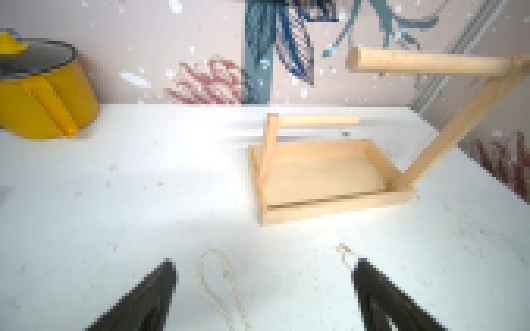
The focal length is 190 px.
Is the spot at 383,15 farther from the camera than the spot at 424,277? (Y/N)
Y
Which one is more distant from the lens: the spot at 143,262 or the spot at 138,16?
the spot at 138,16
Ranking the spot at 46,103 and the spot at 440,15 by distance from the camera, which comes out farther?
the spot at 440,15
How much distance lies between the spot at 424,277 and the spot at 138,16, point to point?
approximately 70.5 centimetres
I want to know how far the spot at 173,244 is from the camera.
approximately 27.2 centimetres
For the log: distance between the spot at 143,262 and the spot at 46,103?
approximately 30.1 centimetres
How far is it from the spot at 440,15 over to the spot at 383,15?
approximately 17.5 centimetres
